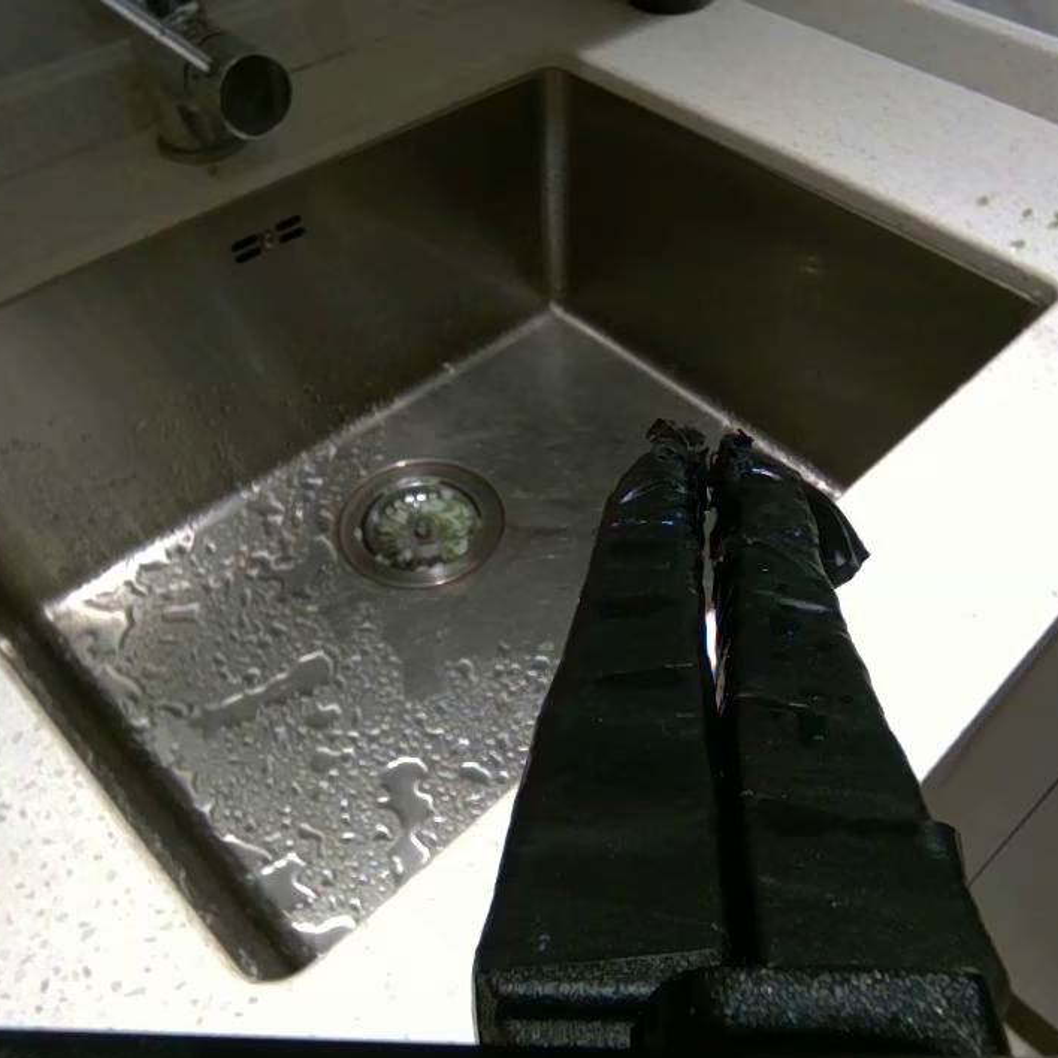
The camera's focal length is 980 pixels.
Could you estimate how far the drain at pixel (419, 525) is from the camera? The depth is 67.7 centimeters.
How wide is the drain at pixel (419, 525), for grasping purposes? That'd be about 11.4 centimeters.
